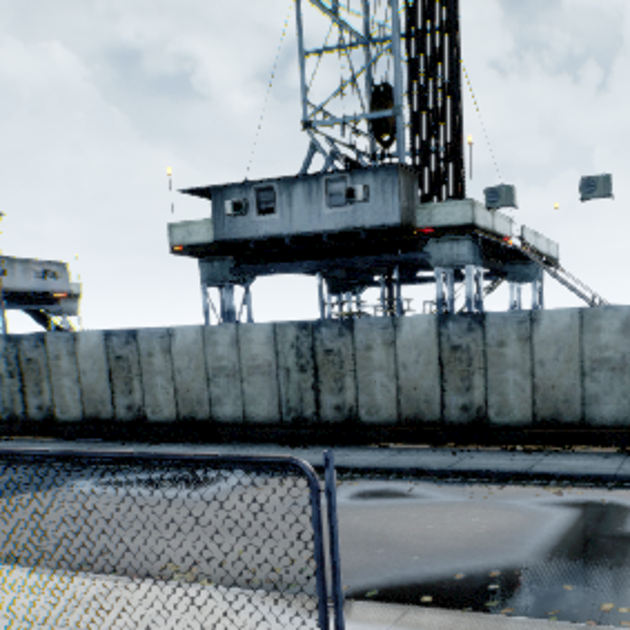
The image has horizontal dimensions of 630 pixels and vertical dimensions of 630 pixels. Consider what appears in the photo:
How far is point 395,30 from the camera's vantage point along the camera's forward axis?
27.0 metres

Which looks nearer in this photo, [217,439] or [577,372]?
[577,372]

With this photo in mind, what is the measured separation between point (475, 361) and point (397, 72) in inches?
522

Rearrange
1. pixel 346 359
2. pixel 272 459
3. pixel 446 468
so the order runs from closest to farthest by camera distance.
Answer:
1. pixel 272 459
2. pixel 446 468
3. pixel 346 359

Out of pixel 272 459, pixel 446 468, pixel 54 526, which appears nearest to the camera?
pixel 272 459

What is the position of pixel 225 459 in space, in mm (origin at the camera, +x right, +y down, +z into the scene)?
(-572, 991, 4881)

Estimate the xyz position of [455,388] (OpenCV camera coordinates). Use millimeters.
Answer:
(3641, 1906, 18022)

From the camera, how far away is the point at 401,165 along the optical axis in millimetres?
22967

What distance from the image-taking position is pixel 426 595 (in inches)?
318

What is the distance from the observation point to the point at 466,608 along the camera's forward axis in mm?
7517

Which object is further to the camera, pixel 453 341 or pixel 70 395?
pixel 70 395

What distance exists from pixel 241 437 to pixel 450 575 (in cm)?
1318

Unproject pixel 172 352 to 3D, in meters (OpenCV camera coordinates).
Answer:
(-4.05, 1.31, 22.61)

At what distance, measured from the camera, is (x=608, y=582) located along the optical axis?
787 cm

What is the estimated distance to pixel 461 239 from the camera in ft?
75.9

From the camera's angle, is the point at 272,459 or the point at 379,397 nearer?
the point at 272,459

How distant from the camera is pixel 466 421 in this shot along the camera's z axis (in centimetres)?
1785

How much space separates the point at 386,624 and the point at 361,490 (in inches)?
295

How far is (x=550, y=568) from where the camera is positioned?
8.56 metres

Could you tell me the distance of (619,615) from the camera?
686 centimetres

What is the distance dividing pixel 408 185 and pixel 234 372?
8032 mm

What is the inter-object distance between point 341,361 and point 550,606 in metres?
12.7

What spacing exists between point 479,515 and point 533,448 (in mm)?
5681
